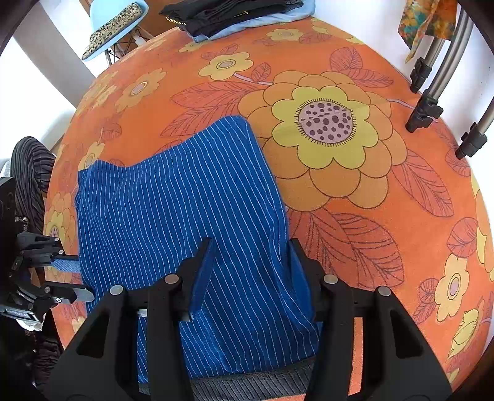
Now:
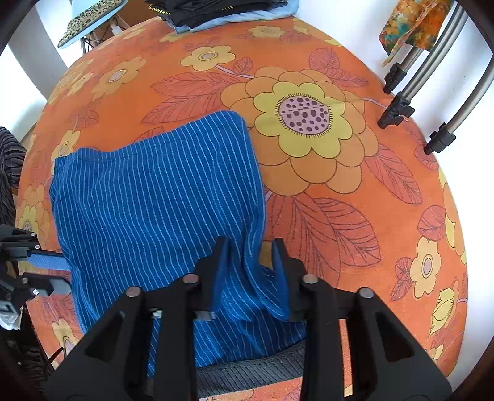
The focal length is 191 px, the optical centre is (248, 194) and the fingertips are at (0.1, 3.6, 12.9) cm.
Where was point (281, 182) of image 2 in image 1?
[299, 197]
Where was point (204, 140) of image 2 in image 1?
[213, 149]
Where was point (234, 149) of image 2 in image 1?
[243, 157]
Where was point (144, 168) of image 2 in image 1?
[156, 181]
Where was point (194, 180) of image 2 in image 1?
[205, 192]
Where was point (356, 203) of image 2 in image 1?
[380, 218]
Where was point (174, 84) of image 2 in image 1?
[193, 95]
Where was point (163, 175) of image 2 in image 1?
[175, 187]
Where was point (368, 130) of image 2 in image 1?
[395, 135]
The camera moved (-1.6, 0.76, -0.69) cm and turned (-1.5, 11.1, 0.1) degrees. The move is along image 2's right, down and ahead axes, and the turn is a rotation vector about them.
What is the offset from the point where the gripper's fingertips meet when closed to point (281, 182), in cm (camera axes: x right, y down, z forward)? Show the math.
Same point in image 1: (299, 197)
Lens distortion: small
Without the rotation = (299, 197) rotated by (1.5, -11.1, -0.1) degrees = (261, 192)
Disparity in x = 261 - 281 = -20 px
Pixels from centre = 261 - 248 = 13 px
Depth = (focal length * move right - pixels from centre * move ahead) / disparity = (191 * (-1.6) - 13 * (-0.69)) / (-20) = (-305.6 - (-8.97)) / (-20) = -296.63 / (-20) = 14.8 cm
Right of the camera = (x - centre x) * depth / focal length = (281 - 248) * 14.8 / 191 = 2.6 cm
Down from the camera = (y - centre y) * depth / focal length = (182 - 194) * 14.8 / 191 = -0.9 cm
Offset = (right, down, depth) - fingertips = (2.6, -0.9, 14.8) - (0.1, 3.6, 12.9) = (2.5, -4.5, 1.9) cm
Between the fingers? no
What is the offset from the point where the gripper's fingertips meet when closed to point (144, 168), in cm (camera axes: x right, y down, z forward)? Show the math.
Same point in image 1: (156, 181)
Lens distortion: too large to triangulate
Depth ≈ 14.0 cm
Right of the camera ≈ -8.6 cm
Down from the camera ≈ -2.1 cm
Offset = (right, down, depth) - fingertips = (-8.6, -2.1, 14.0) - (0.1, 3.6, 12.9) = (-8.7, -5.7, 1.1) cm
Between the fingers? no
